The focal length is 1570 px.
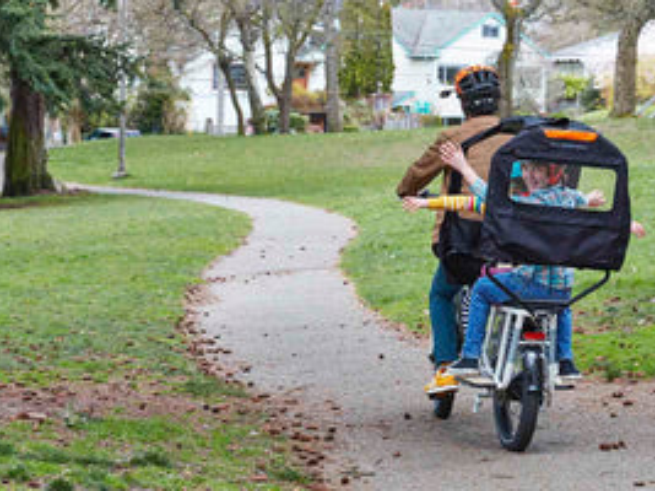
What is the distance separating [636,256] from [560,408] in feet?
32.3

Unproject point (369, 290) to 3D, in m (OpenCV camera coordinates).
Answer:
(0.45, 0.49, 16.99)

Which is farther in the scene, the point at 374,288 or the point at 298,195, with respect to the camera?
the point at 298,195

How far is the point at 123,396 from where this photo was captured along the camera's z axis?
965 centimetres

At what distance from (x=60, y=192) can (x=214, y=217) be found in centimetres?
1287

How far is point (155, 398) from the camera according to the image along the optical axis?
31.8 ft

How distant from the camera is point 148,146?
61.5 m

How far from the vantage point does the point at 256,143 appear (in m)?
58.1

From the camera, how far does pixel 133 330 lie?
13615 millimetres

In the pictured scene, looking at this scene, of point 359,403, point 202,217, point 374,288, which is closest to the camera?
point 359,403

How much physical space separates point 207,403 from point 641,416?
2.64m

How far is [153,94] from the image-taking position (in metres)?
79.3

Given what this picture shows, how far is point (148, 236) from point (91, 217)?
5.96m

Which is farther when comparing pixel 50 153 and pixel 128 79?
pixel 50 153

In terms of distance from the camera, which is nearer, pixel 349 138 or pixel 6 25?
pixel 6 25

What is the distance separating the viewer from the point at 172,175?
5134 cm

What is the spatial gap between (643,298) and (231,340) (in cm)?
404

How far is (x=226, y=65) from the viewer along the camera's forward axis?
6595cm

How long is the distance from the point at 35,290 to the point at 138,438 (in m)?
9.80

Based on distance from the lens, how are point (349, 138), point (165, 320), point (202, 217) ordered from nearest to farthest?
point (165, 320) < point (202, 217) < point (349, 138)

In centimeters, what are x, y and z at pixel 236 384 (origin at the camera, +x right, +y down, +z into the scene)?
(-62, 95, 1075)

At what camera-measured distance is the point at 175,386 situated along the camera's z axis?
10.3 m

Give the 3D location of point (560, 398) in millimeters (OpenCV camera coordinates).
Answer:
(1435, 944, 9657)
